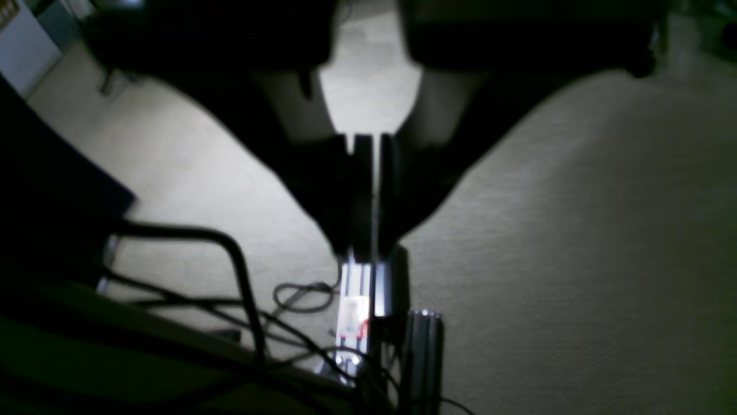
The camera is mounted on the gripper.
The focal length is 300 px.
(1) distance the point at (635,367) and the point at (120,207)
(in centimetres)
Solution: 68.9 centimetres
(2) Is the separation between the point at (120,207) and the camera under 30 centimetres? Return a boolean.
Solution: true
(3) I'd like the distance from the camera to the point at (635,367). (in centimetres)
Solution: 48.5 centimetres
